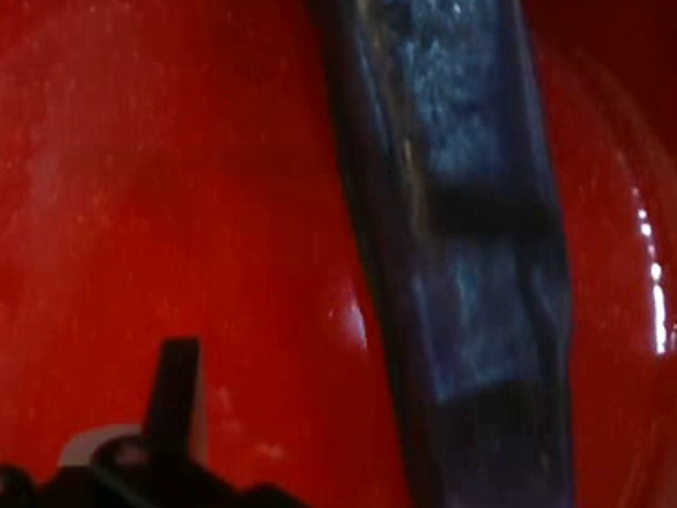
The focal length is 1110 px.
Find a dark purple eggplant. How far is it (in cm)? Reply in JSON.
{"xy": [443, 136], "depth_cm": 22.6}
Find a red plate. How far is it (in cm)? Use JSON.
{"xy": [19, 193], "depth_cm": 24.9}
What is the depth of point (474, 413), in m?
0.225
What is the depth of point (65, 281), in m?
0.247
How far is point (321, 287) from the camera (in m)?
0.247
